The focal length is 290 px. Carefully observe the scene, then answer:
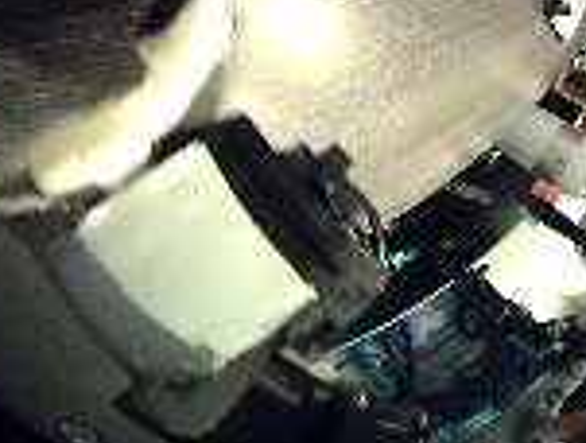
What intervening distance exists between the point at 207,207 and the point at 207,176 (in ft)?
0.08

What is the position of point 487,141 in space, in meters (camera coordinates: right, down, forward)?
(0.191, -0.054, 0.273)

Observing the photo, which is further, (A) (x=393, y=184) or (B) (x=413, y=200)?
(B) (x=413, y=200)

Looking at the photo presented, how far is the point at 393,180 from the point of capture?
211 mm

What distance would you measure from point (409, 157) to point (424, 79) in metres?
0.07

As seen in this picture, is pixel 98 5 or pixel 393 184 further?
pixel 393 184

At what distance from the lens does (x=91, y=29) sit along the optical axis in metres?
0.06

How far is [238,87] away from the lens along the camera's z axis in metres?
0.09

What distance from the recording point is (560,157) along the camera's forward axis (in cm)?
35.5

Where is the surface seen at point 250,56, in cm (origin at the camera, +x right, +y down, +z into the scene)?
(-1.4, -4.8, 8.2)

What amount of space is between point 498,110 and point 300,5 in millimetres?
241

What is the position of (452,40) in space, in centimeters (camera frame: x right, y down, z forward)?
(8.1, -7.7, 11.7)

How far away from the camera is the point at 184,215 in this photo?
5.76 inches

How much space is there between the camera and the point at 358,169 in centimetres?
17.2

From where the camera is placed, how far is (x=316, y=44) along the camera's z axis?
0.09m

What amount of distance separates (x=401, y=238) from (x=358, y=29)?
1.463 feet

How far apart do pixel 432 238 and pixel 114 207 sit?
45.3 centimetres

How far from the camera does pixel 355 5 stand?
0.258 ft

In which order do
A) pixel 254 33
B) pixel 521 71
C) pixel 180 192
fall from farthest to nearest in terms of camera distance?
1. pixel 521 71
2. pixel 180 192
3. pixel 254 33

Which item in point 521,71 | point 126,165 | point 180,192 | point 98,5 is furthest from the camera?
point 521,71

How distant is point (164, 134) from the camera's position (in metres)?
0.10

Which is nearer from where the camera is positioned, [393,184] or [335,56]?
[335,56]

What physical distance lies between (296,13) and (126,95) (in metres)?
0.06
